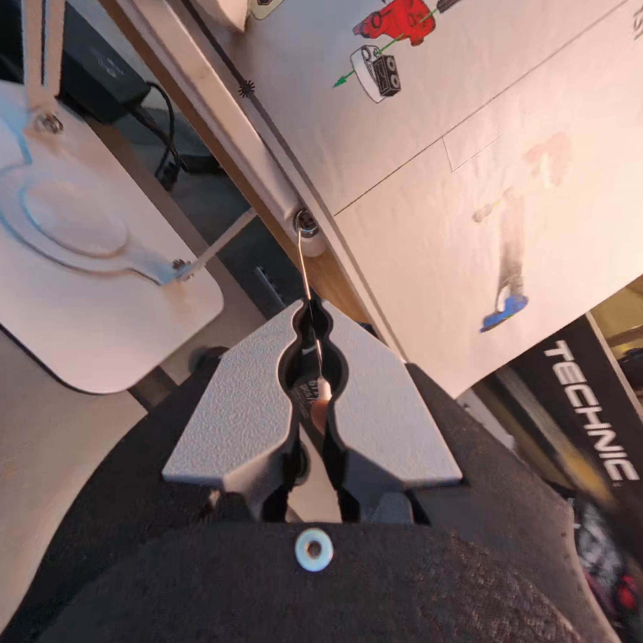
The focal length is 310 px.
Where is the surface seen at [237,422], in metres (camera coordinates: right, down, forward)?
(-0.020, 0.025, 0.074)

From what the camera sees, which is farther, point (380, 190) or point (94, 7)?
point (94, 7)

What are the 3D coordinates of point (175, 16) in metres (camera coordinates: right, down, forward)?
(-0.050, -0.103, 0.109)

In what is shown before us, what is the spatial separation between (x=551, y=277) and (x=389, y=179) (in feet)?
0.35

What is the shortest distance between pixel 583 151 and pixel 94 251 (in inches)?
11.46

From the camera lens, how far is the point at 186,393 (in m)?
0.08

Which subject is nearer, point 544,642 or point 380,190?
point 544,642

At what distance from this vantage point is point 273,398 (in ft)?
0.27

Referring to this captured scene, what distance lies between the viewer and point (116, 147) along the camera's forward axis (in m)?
0.29

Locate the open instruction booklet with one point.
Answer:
(468, 118)

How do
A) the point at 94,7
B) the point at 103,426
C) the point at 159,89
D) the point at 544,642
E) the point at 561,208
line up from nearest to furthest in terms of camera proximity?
the point at 544,642
the point at 561,208
the point at 103,426
the point at 159,89
the point at 94,7

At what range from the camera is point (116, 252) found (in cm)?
23.3

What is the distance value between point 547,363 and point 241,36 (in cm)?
26.4

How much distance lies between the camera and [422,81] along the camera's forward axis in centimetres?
12.7

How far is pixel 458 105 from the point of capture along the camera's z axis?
0.13 meters

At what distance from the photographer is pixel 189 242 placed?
31.8 centimetres

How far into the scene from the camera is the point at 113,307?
0.22 meters

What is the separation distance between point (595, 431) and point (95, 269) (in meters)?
0.38
